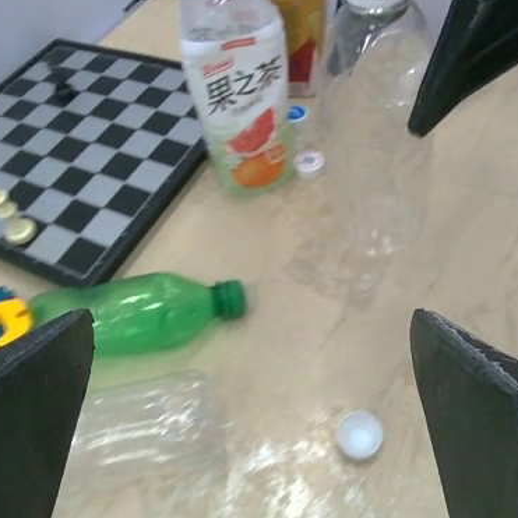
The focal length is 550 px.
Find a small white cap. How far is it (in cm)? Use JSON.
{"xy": [359, 430], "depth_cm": 37.2}
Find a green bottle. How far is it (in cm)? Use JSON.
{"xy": [154, 312], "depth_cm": 40.4}
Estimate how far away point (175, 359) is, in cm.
43.1
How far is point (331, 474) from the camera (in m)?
0.367
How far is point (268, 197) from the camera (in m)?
0.531
